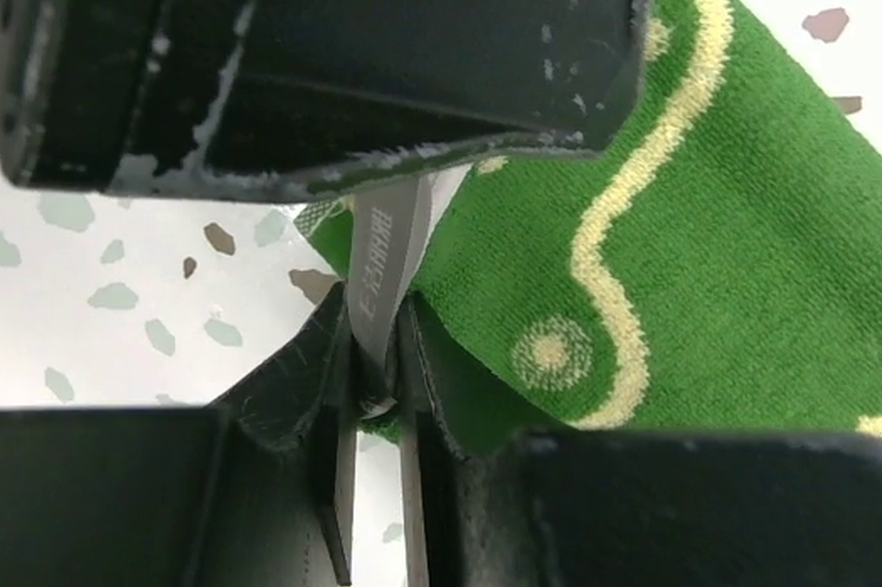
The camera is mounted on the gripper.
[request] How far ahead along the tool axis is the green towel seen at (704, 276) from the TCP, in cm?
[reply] 0.9 cm.
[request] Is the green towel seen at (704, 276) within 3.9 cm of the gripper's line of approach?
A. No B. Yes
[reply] A
